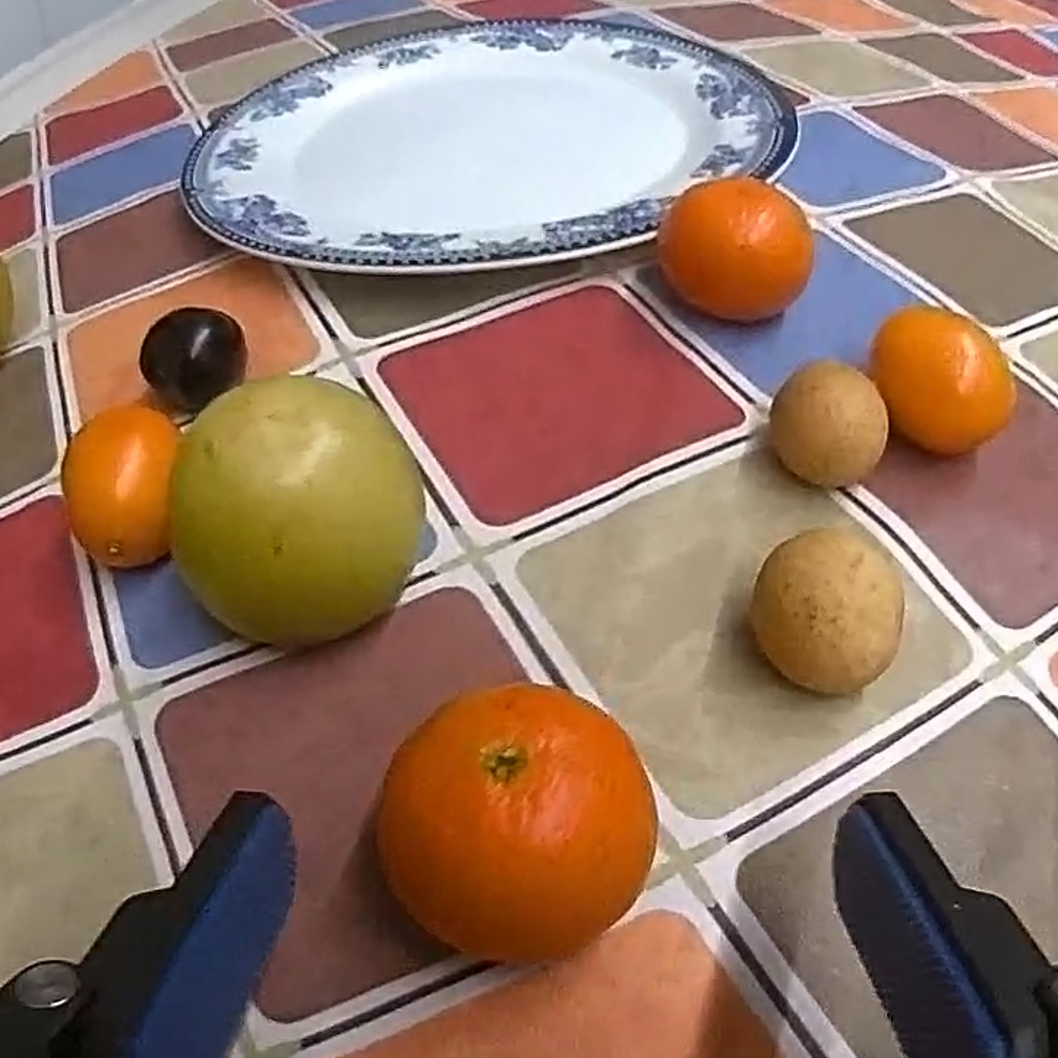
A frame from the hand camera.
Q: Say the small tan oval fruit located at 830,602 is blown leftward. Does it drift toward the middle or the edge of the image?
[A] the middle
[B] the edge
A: [A]
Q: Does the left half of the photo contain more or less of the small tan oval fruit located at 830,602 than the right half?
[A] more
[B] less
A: [B]
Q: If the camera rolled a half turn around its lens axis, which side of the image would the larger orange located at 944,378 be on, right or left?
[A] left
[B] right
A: [A]
